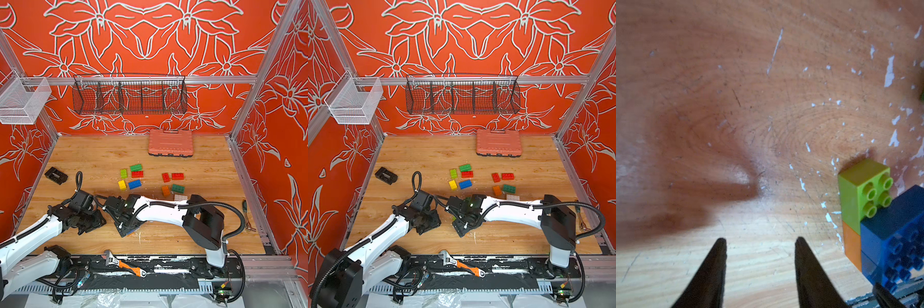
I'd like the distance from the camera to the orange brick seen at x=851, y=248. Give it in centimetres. 17.0 centimeters
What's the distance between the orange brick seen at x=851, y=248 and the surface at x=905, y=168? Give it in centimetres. 9.2 centimeters
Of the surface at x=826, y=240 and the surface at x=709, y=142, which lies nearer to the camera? the surface at x=709, y=142
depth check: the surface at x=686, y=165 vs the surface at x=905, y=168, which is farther the surface at x=905, y=168
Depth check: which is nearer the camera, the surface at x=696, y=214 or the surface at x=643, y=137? the surface at x=643, y=137
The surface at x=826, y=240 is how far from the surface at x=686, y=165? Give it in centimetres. 14.0 centimeters
